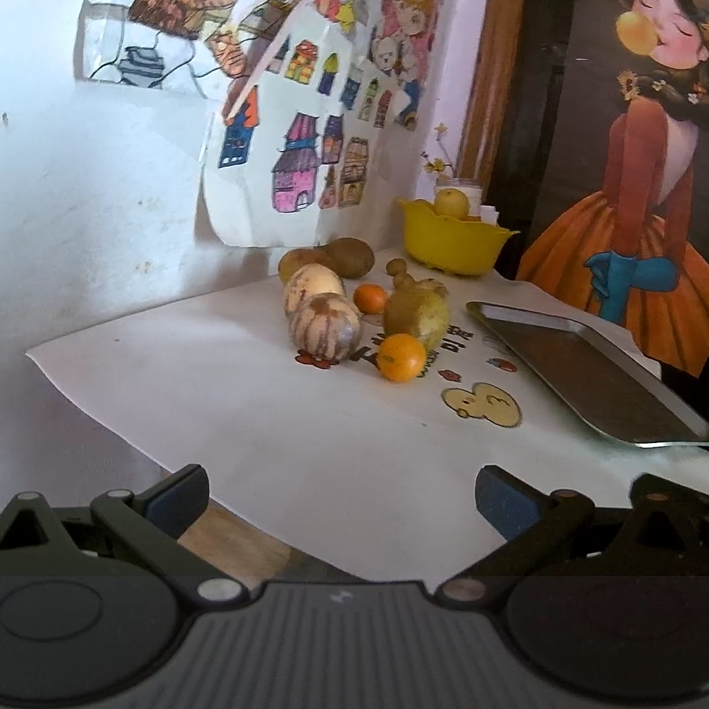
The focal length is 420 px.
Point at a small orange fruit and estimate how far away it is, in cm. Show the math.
Pixel: (402, 354)
Edges: (382, 375), (417, 340)
Apparent span = √((417 − 382)² + (375 − 340)²) = 49 px
Real span ≈ 3.4 cm
Depth = focal length × real span / apparent span = 420 × 3.4 / 49 = 29.1 cm
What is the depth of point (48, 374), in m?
0.201
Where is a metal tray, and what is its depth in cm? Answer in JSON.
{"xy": [618, 397], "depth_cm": 34.9}
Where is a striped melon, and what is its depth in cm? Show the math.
Pixel: (327, 328)
Edges: (297, 308), (357, 344)
Apparent span = √((357 − 297)² + (344 − 308)²) = 70 px
Real span ≈ 4.9 cm
Depth = focal length × real span / apparent span = 420 × 4.9 / 70 = 29.4 cm
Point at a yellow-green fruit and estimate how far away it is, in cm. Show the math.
Pixel: (415, 310)
Edges: (385, 304), (447, 327)
Apparent span = √((447 − 385)² + (327 − 304)²) = 66 px
Real span ≈ 5.2 cm
Depth = focal length × real span / apparent span = 420 × 5.2 / 66 = 33.1 cm
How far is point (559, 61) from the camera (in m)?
0.709
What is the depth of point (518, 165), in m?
0.864
